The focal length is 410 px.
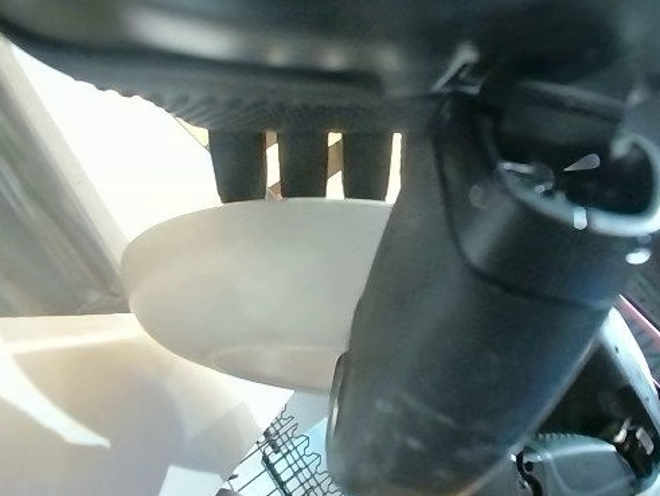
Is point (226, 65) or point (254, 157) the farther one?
point (254, 157)

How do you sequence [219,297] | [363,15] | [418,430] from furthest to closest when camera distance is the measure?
[219,297]
[418,430]
[363,15]

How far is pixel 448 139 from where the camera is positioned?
6.4 centimetres

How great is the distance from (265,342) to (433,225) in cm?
8.0

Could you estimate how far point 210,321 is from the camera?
0.460ft

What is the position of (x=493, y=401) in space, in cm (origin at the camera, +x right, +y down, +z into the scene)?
(3.4, 3.2, 8.3)

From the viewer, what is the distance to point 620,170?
0.199 ft

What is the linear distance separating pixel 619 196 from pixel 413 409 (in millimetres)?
55

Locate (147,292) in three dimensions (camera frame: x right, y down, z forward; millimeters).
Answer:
(-65, 16, 150)

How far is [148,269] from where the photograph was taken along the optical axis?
0.491 ft

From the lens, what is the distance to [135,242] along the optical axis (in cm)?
15.5

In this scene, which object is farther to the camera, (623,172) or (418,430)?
(418,430)

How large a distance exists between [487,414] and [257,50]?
8.1 centimetres

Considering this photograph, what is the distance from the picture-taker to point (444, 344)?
76mm

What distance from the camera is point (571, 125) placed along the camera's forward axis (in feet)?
0.195

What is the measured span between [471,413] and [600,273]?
4.2cm

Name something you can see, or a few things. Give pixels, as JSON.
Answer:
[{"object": "plate", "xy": [248, 293]}]

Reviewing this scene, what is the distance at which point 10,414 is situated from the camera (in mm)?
135
